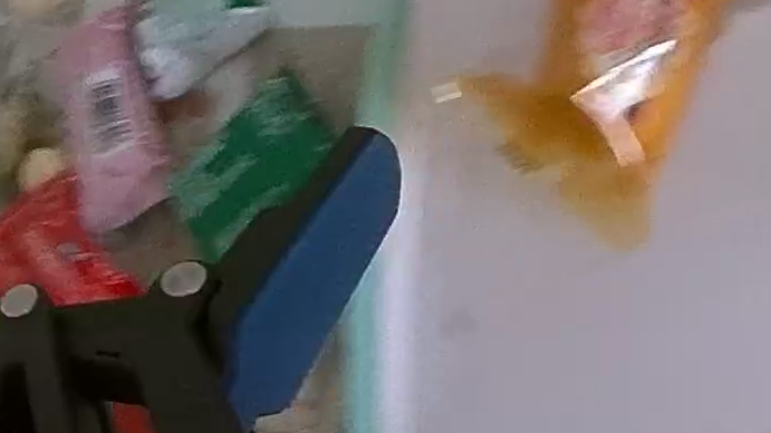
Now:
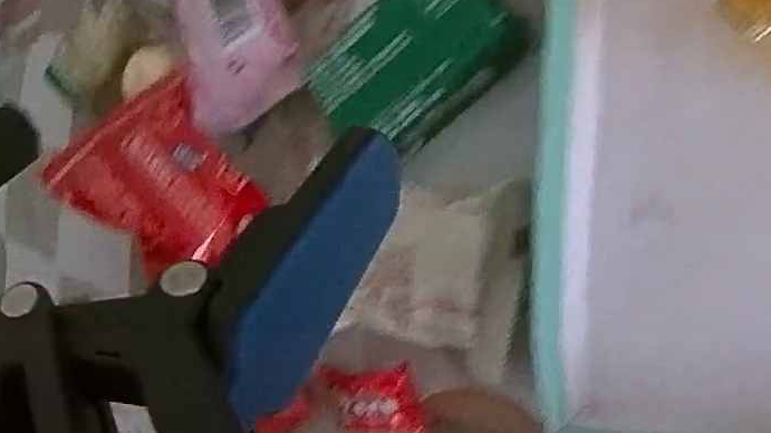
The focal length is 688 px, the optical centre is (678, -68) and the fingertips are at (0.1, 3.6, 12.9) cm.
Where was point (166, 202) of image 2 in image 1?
[56, 291]
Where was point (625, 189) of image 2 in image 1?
[438, 303]
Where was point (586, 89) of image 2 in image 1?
[401, 214]
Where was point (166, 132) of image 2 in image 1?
[56, 227]
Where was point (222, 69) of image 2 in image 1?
[102, 174]
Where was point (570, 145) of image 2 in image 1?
[384, 266]
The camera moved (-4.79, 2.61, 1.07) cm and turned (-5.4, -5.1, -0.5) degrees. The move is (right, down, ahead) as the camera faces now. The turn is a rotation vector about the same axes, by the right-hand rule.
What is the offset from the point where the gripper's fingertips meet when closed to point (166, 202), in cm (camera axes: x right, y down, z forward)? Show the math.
In image 1: (56, 291)
Lens distortion: too large to triangulate
Depth by eye ≈ 16.9 cm
Right of the camera ≈ -17.1 cm
Down from the camera ≈ 9.0 cm
Offset = (right, down, depth) - fingertips = (-17.1, 9.0, 16.9) - (0.1, 3.6, 12.9) = (-17.2, 5.4, 4.0) cm
If I closed now, would that point be between the fingertips? no
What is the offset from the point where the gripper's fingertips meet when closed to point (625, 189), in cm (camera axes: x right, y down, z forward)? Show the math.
In image 1: (438, 303)
Lens distortion: too large to triangulate
Depth by eye ≈ 20.5 cm
Right of the camera ≈ -1.7 cm
Down from the camera ≈ 8.1 cm
Offset = (right, down, depth) - fingertips = (-1.7, 8.1, 20.5) - (0.1, 3.6, 12.9) = (-1.8, 4.5, 7.6) cm
If I closed now, would that point be between the fingertips? no
